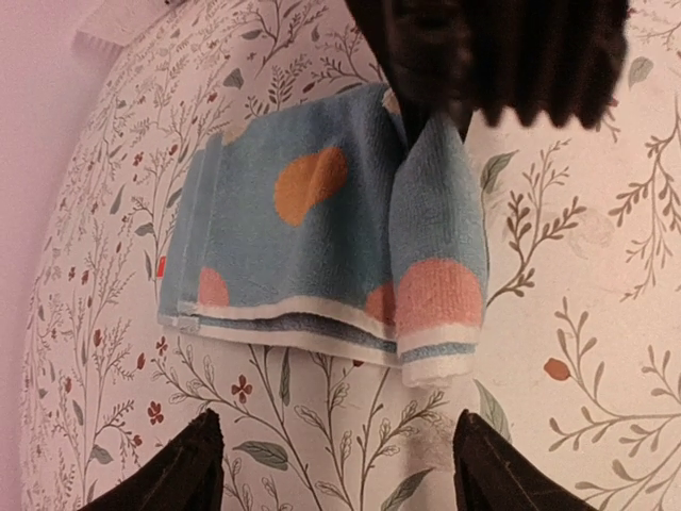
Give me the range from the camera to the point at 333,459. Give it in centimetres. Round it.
That's 15 centimetres.

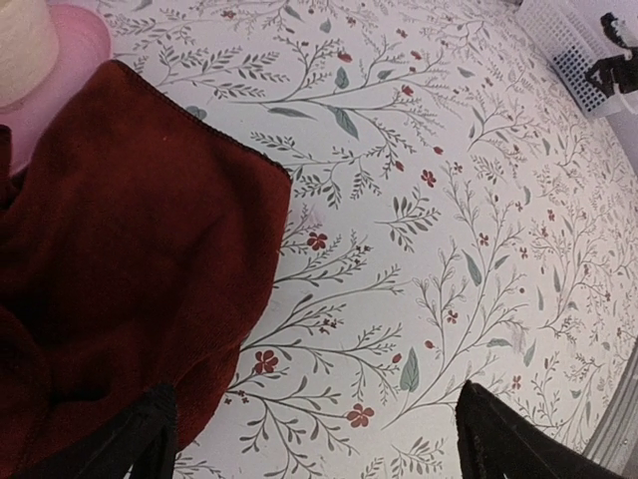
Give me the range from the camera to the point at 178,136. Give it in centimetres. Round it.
That's 22 centimetres.

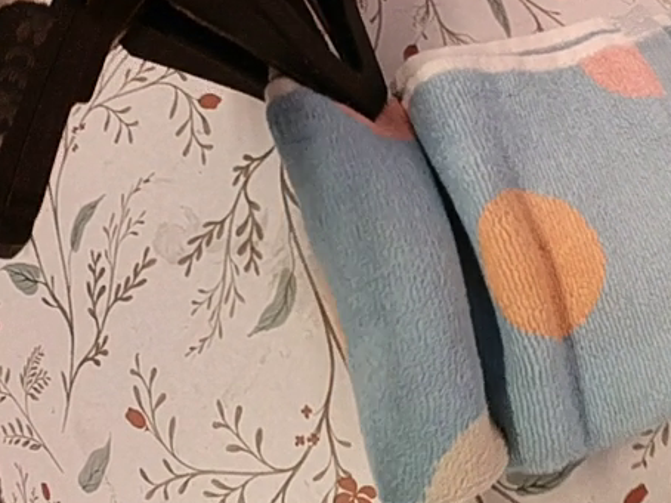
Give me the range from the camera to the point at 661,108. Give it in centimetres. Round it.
That's 14 centimetres.

